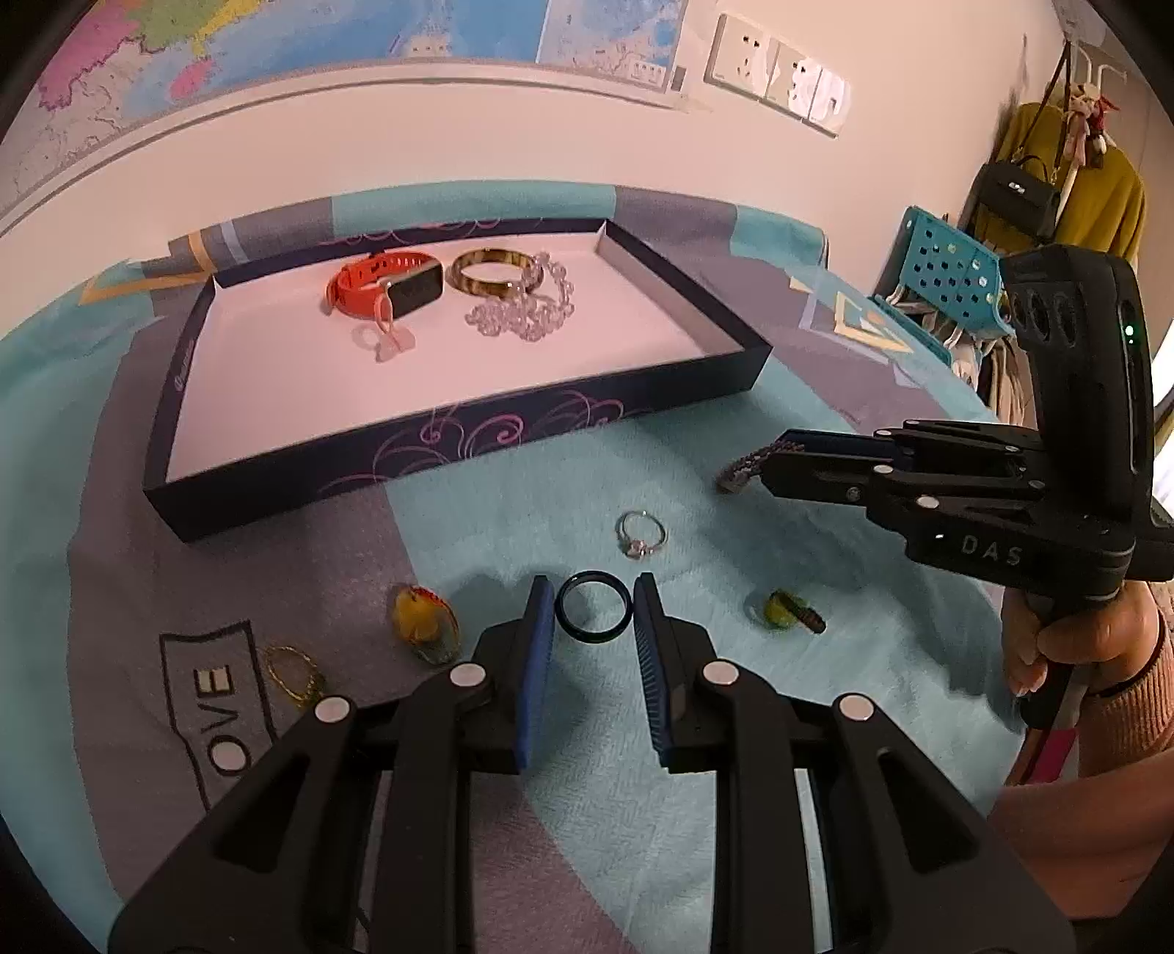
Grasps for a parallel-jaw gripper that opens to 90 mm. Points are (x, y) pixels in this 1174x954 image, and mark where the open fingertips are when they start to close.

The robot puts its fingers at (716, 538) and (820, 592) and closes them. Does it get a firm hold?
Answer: No

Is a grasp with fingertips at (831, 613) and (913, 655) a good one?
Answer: No

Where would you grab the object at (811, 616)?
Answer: [[779, 676], [801, 564]]

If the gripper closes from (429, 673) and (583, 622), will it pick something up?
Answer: No

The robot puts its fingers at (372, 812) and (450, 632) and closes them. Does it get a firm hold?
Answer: No

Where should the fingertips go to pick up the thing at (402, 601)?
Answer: [[385, 713], [463, 547]]

